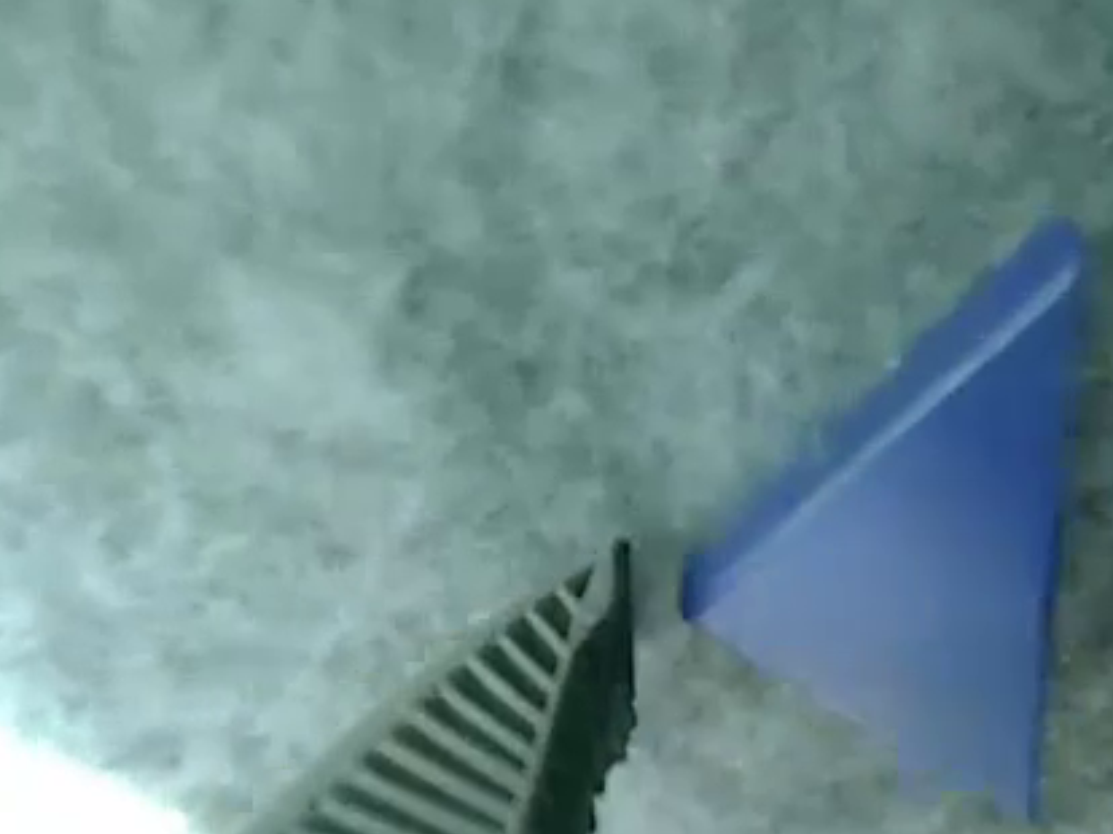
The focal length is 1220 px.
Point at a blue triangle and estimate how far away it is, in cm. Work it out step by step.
Location: (918, 534)
Opposite edges: (756, 490), (1061, 522)
Span in pixels = sqrt((1061 - 756)^2 + (522 - 490)^2) = 307 px
Physical span ≈ 3.2 cm
Distance = focal length * physical span / span in pixels = 1220 * 3.2 / 307 = 12.7 cm
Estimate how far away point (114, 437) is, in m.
0.13
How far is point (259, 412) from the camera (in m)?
0.13
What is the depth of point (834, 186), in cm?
11.7
